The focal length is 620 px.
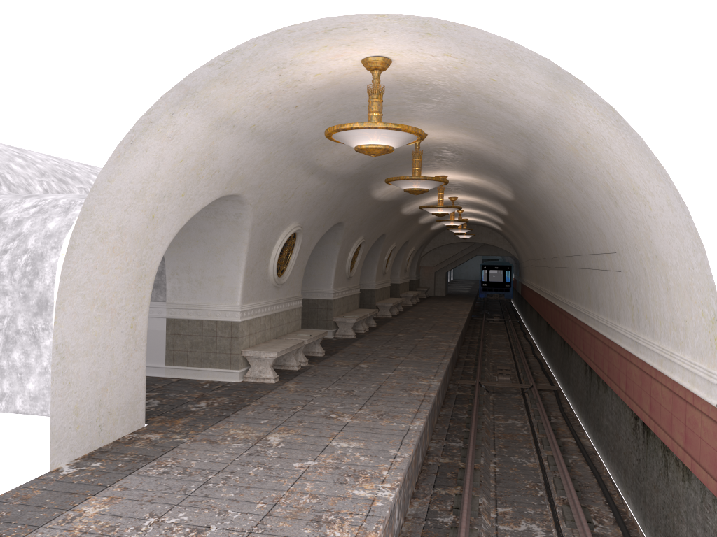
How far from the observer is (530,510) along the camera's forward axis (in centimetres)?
794

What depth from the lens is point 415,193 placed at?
9724 millimetres

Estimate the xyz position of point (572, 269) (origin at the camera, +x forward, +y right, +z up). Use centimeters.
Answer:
(1228, 423, -2)

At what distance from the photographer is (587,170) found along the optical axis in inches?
268

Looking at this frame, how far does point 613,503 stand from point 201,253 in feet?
22.5

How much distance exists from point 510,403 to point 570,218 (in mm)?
5586

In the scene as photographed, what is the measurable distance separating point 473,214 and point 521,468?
55.8 feet

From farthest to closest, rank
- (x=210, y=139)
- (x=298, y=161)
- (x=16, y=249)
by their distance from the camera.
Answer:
(x=298, y=161) > (x=16, y=249) > (x=210, y=139)

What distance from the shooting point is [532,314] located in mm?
25888

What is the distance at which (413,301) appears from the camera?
94.3ft

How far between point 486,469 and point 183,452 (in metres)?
4.87

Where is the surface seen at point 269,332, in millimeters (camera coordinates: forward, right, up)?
(11295, -1611, -1165)

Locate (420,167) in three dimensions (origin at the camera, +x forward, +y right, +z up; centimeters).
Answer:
(975, 97, 159)

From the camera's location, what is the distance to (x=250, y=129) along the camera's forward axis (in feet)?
23.4

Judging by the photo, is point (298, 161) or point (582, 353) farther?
point (582, 353)

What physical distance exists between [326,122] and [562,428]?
7.25 meters

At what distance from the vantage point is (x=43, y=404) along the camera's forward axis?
7588 millimetres

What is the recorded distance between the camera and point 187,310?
10.1 metres

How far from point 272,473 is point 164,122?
3.42m

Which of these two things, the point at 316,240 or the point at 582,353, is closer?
the point at 582,353

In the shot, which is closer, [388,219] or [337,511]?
[337,511]

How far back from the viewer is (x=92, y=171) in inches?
493

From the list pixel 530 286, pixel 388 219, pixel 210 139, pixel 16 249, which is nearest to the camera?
pixel 210 139
